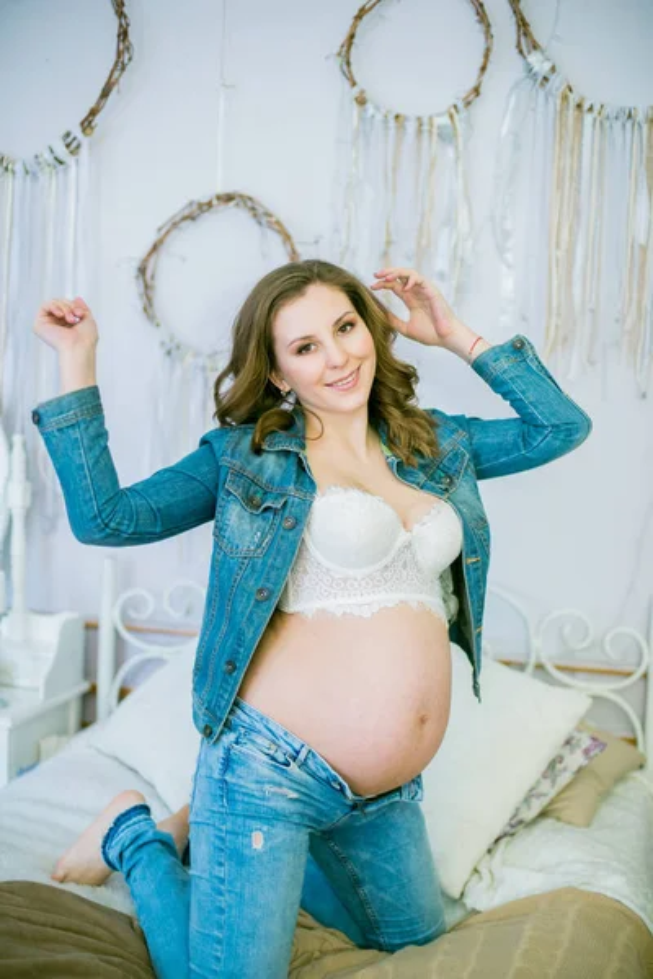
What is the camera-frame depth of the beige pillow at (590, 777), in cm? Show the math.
Edges: (622, 738), (570, 825)
True size across the view ≈ 23.9 cm
Apparent size = √((622 − 570)² + (825 − 738)²) = 101 px
Focal length ≈ 950 px
Depth = focal length × true size / apparent size = 950 × 23.9 / 101 = 224.8 cm
